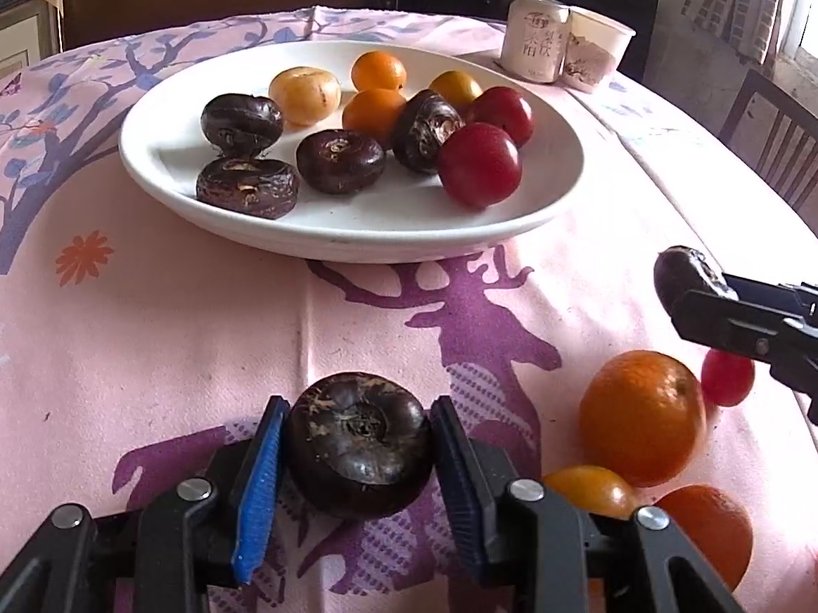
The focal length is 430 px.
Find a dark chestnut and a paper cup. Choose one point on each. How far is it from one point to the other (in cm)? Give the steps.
Dark chestnut: pixel (358, 456), depth: about 9.8 cm
Paper cup: pixel (596, 41), depth: about 32.3 cm
Gap in the image plane: about 37.8 cm
Depth gap = 32.3 - 9.8 = 22.5 cm
Straight-line distance = sqrt(gap in the image plane^2 + depth gap^2) = sqrt(37.8^2 + 22.5^2) = 44.0 cm
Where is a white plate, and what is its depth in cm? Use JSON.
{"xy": [405, 218], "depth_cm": 19.1}
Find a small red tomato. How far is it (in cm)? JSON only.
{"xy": [479, 164], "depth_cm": 17.8}
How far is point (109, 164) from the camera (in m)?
0.224
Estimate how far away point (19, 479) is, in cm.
10.6
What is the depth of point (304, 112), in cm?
23.1
